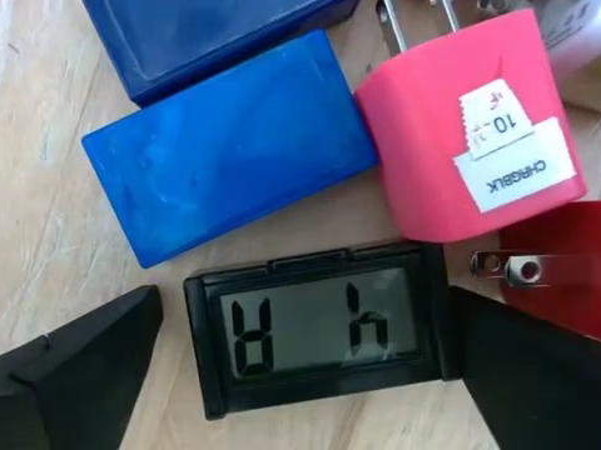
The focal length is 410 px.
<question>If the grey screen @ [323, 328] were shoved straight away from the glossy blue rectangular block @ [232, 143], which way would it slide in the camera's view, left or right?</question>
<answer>right</answer>
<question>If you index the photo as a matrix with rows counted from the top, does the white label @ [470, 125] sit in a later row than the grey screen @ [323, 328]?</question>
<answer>no</answer>
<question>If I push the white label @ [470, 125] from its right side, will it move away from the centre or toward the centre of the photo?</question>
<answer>toward the centre</answer>
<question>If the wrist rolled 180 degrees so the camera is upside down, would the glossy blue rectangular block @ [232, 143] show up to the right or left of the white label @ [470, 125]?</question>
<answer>right</answer>
